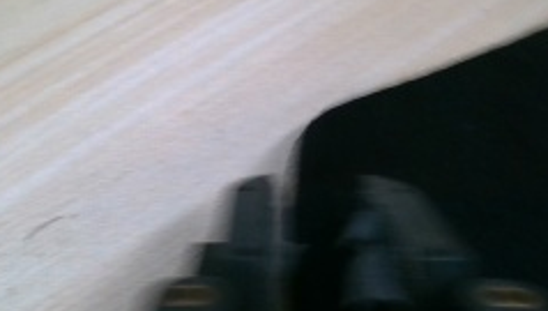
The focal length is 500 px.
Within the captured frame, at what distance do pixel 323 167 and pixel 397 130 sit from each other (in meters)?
0.034

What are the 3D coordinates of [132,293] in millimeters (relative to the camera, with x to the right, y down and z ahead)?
(-32, 31, 111)

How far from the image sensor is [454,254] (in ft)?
0.253

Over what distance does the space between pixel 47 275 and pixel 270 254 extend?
0.061m

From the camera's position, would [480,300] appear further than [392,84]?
No

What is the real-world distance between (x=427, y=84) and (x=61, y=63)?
0.344 ft

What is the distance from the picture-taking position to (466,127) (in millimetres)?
147

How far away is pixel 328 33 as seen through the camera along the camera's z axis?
0.157 m

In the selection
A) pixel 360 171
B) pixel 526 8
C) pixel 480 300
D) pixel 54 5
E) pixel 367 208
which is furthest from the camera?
pixel 526 8

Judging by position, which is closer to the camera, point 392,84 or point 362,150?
point 362,150

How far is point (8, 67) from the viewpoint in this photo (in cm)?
13.3

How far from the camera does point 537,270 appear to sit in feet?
0.403

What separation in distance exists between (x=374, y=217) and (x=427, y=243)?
0.048 feet

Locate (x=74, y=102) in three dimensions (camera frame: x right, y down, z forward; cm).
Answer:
(-5.2, -1.4, 13.2)

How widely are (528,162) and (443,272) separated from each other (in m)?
0.086

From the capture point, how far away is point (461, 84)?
0.508 feet

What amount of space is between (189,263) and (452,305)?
0.215 ft

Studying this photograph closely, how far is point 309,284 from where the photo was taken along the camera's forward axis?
9.4cm

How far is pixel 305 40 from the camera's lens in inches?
6.07

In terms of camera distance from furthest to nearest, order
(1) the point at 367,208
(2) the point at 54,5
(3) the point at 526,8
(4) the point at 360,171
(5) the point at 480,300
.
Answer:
(3) the point at 526,8 > (2) the point at 54,5 > (4) the point at 360,171 > (1) the point at 367,208 > (5) the point at 480,300

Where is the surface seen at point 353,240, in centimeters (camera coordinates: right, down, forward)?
(1.5, 1.6, 9.2)

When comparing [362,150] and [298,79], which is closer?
[362,150]

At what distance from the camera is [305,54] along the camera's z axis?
152 millimetres
